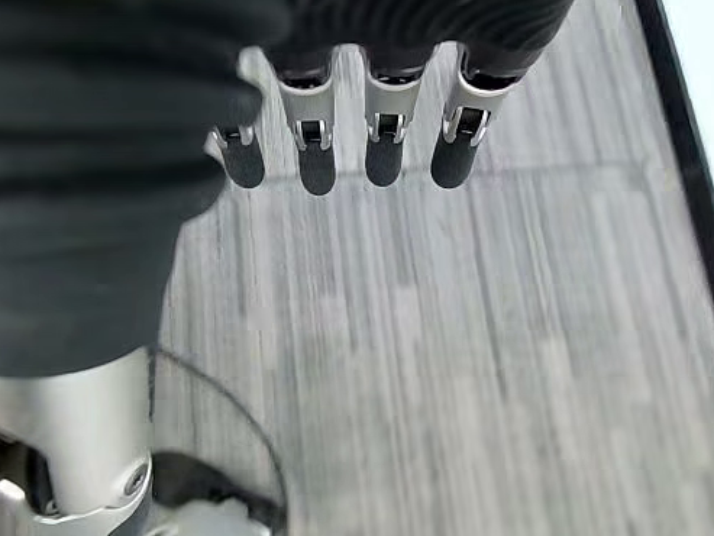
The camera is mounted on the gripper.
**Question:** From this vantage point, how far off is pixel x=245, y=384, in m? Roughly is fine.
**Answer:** Around 0.59 m

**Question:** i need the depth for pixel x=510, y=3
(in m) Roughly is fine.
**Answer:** Around 0.08 m

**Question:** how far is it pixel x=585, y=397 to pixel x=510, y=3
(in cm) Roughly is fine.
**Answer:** Around 69 cm

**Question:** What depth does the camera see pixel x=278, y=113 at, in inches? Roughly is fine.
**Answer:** Around 27 in

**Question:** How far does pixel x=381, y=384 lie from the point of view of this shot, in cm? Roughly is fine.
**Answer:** Around 61 cm

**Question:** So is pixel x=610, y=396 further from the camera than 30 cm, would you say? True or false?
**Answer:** True

